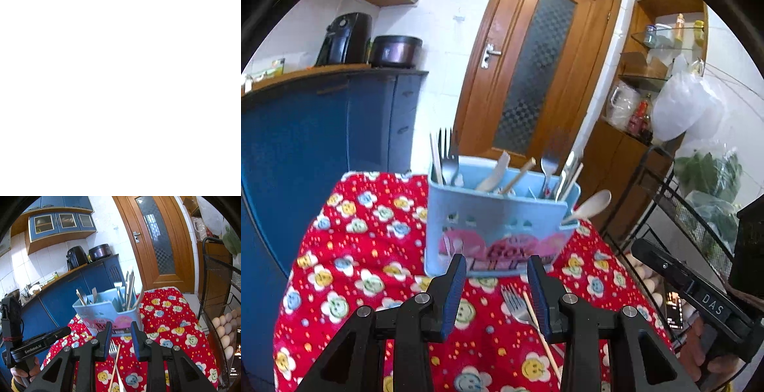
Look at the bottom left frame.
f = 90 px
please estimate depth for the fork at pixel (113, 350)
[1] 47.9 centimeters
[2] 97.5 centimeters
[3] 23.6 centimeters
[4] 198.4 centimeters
3
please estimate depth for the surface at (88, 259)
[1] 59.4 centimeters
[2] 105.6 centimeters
2
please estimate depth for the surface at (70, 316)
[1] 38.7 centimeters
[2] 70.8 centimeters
2
